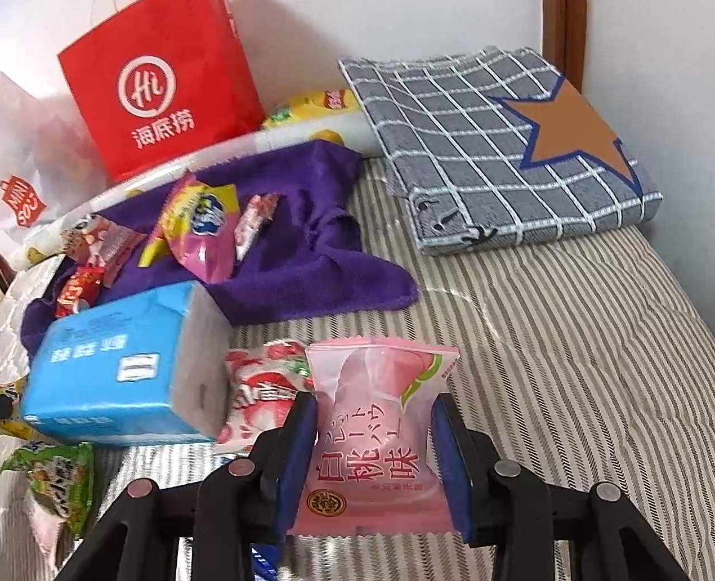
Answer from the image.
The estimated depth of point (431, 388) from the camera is 0.11 m.
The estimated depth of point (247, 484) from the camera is 0.07 m.
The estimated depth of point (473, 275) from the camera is 0.24 m.
